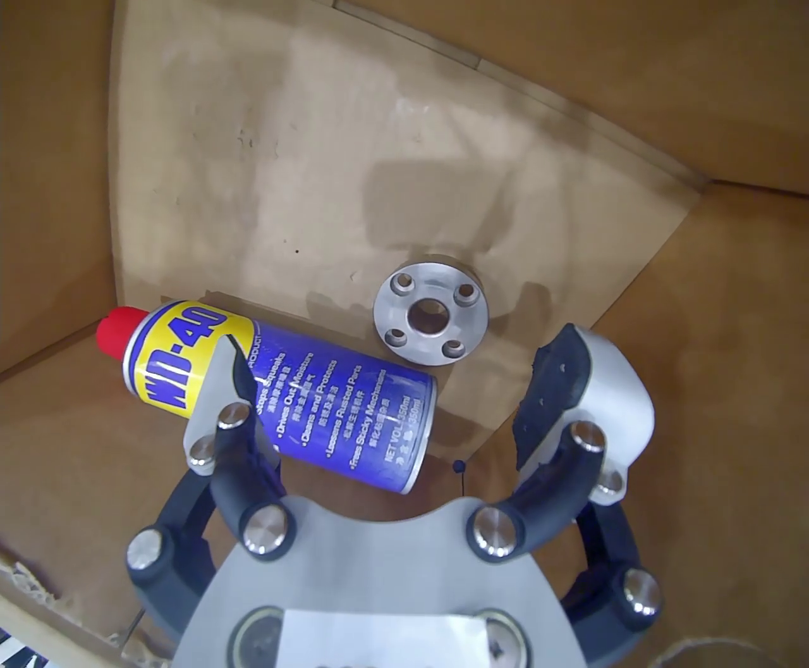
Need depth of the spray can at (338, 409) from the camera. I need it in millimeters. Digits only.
141
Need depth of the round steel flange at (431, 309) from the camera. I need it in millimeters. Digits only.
154
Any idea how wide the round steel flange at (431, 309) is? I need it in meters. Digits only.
0.056
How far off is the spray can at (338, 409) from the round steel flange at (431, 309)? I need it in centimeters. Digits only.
6.6
